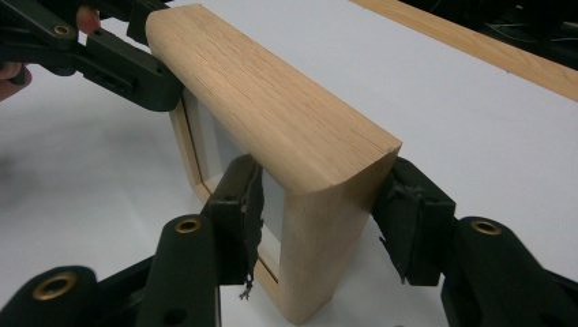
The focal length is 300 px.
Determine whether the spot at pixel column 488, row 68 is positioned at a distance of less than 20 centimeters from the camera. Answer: no
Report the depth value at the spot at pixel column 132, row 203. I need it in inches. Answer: 8.3 inches
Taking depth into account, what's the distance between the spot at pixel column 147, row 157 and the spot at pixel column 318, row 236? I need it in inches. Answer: 7.9 inches
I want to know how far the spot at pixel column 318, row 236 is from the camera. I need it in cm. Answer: 8.1 centimeters
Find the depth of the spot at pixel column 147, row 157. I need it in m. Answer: 0.239 meters
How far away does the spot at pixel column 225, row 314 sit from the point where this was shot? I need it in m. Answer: 0.163 meters
